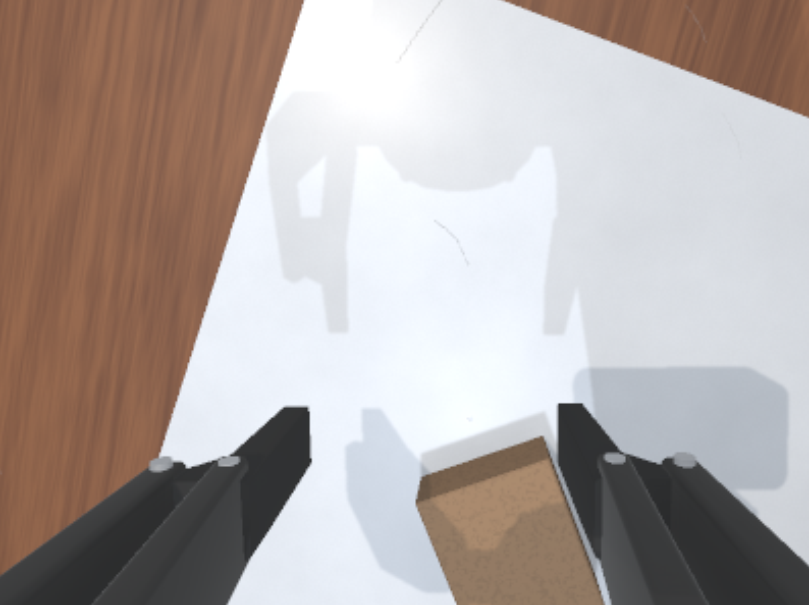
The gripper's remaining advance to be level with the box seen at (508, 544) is 34 mm.
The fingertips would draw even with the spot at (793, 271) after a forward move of 51 mm.
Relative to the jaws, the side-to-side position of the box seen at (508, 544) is 26 mm to the right.
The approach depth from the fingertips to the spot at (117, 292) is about 60 mm.
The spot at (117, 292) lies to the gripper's left.
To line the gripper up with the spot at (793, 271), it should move 134 mm to the right and 45 mm up.
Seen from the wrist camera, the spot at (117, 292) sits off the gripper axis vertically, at 35 mm up.
